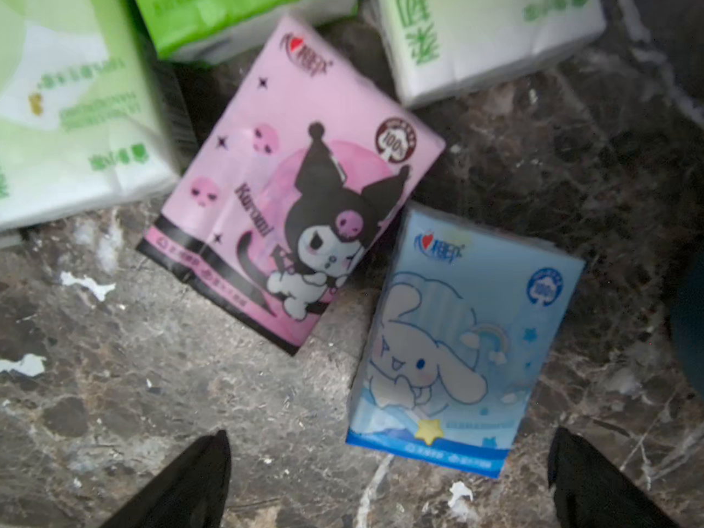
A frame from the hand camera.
- A box must be placed so both the blue-and-white pack near column 472, row 307 and the pink Kuromi pack near column 312, row 161 are to its left in the image. Which one should it sit just beside, the pink Kuromi pack near column 312, row 161 or the blue-and-white pack near column 472, row 307?
- The blue-and-white pack.
- Would taping a card over the right half of the image leave the blue-and-white pack near column 472, row 307 mostly uncovered?
- No.
